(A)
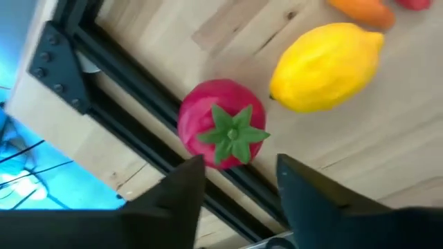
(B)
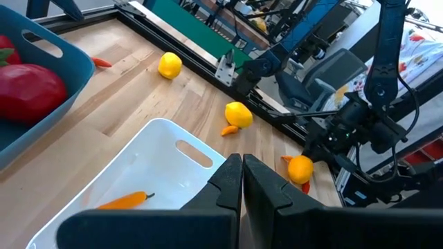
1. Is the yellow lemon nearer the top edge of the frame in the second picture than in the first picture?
no
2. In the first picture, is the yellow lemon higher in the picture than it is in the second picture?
yes
